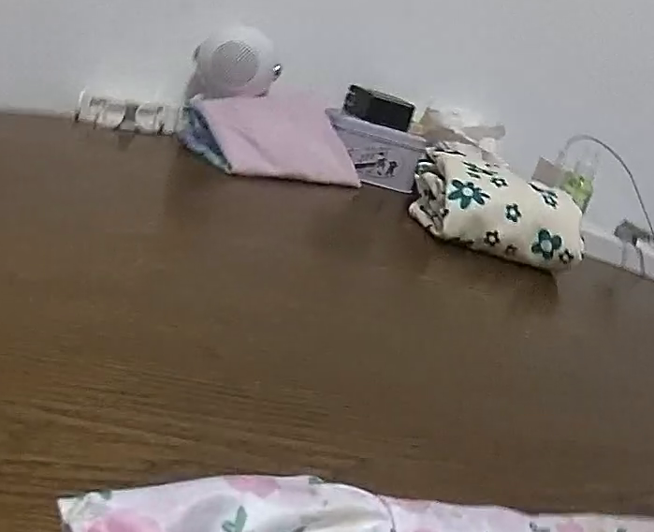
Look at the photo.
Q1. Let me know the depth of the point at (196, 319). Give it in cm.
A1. 33.0 cm

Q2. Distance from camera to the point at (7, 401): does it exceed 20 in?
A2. no

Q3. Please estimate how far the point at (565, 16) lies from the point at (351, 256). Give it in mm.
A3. 500 mm

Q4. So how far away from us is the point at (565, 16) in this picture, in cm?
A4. 77.3 cm

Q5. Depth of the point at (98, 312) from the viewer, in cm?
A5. 31.0 cm

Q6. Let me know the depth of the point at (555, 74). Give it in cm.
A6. 79.6 cm

